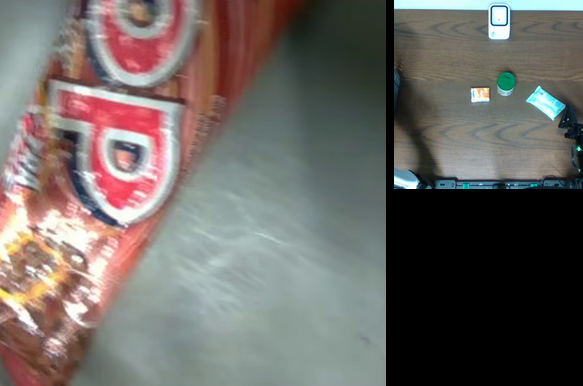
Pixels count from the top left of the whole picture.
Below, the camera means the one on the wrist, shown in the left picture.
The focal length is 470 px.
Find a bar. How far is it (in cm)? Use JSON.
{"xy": [133, 121], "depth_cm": 10.5}
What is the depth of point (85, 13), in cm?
10.1
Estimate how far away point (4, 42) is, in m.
0.121
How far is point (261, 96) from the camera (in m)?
0.116
